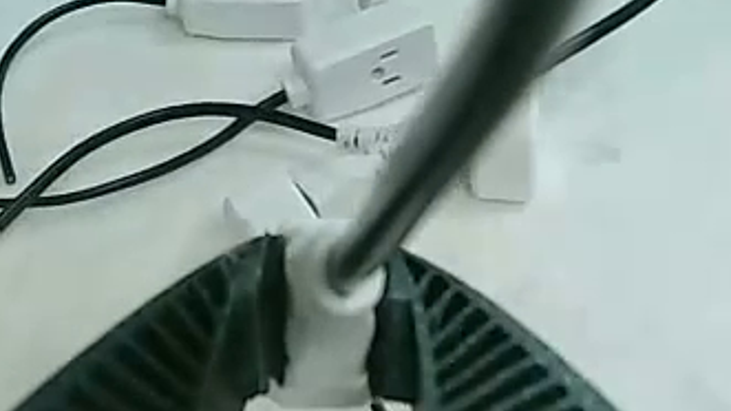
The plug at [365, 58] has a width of 33 millimeters.
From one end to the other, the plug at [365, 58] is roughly 54 millimeters.
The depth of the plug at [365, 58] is 339 millimeters.
